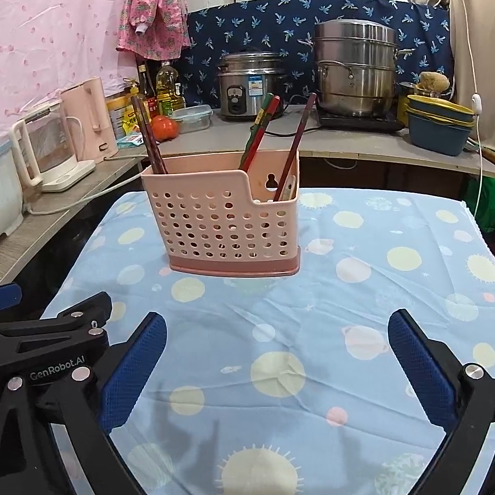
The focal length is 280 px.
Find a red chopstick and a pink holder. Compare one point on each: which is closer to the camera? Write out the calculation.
Red chopstick: pixel (311, 99), depth ≈ 29.3 cm
Pink holder: pixel (215, 231), depth ≈ 32.3 cm
Compare the depths: 29.3 < 32.3
Closer to the camera: red chopstick
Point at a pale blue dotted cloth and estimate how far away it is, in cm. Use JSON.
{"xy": [277, 397], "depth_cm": 22.3}
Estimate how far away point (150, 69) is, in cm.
108.0
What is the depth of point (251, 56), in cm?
79.5
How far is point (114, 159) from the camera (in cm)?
64.0
